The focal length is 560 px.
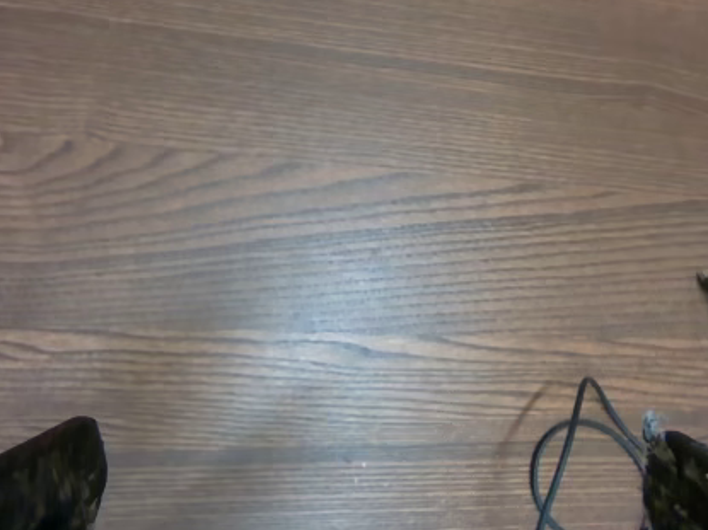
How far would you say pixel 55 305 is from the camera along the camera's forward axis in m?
0.346

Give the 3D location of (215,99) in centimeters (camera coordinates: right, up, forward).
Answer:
(-9.6, 11.6, 39.1)

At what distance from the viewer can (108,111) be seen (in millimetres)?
374

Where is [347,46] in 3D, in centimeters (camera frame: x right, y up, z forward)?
(-0.5, 16.6, 41.9)

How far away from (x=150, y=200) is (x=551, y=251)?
29.2cm

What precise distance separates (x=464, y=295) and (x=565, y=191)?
0.124 meters

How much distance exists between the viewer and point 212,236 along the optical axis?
0.372 m

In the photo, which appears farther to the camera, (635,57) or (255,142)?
(635,57)

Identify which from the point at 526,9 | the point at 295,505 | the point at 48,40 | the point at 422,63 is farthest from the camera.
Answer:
the point at 526,9

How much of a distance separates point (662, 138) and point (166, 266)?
416 mm

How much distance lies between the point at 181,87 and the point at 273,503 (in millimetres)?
283

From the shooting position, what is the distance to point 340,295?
1.252 ft

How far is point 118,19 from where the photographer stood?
38.8 centimetres

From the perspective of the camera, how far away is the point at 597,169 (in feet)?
1.455

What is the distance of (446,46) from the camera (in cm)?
43.7

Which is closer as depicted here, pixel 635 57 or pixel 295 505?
pixel 295 505

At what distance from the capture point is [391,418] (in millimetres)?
373

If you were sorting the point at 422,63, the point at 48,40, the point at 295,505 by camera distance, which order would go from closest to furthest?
the point at 295,505 → the point at 48,40 → the point at 422,63

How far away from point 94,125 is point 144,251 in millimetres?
91

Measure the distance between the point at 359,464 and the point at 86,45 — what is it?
335 millimetres

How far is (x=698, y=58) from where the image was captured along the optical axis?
48.9cm

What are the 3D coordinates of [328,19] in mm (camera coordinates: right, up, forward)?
(-19, 187, 420)

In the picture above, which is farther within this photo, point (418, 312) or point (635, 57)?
point (635, 57)
